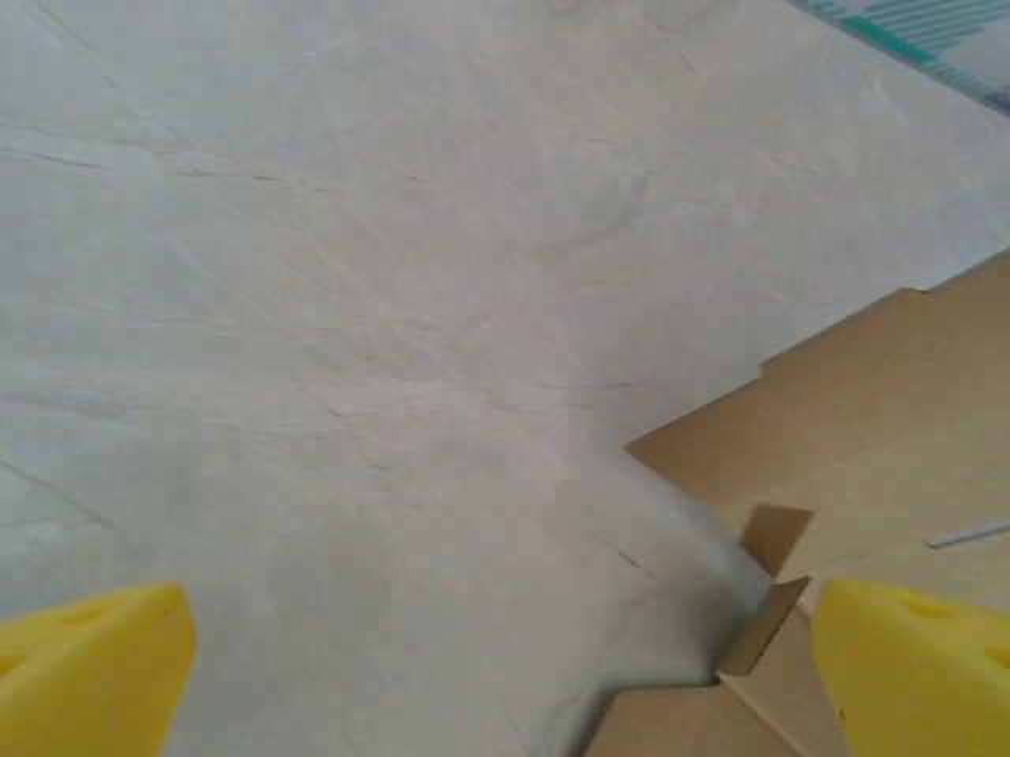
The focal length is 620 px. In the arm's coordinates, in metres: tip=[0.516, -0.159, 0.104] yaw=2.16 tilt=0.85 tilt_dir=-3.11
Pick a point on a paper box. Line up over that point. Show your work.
Paper box: at (884, 393)
Going straight down, the gripper lands at: (342, 579)
Gap right in the picture ≈ 0.102 m
Gap up in the picture ≈ 0.043 m
Picture right, in the arm's axes = (cos(yaw), sin(yaw)) = (cos(2.16), sin(2.16)) = (-0.556, 0.831)
Picture up, in the arm's axes = (-sin(yaw), cos(yaw)) = (-0.831, -0.556)
Move = gap right * picture right + gap up * picture up = 0.102 * (-0.556, 0.831) + 0.043 * (-0.831, -0.556) = (-0.092, 0.061) m
Target = tip + move = (0.516, -0.159) + (-0.092, 0.061) = (0.424, -0.098) m
Length of the move = sqrt((-0.092)^2 + 0.061^2) = 0.110 m
Lined up before moving (within 0.02 m)? 0.110 >= 0.02, so no
